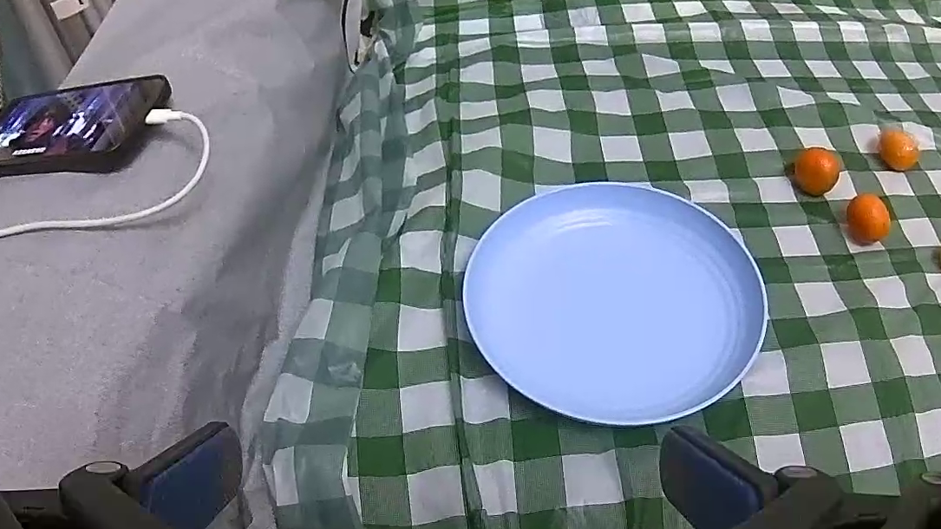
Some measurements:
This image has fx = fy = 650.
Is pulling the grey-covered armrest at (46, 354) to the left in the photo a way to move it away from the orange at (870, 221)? yes
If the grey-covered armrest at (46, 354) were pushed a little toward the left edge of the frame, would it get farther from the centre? yes
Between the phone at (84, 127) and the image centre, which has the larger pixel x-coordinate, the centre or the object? the centre
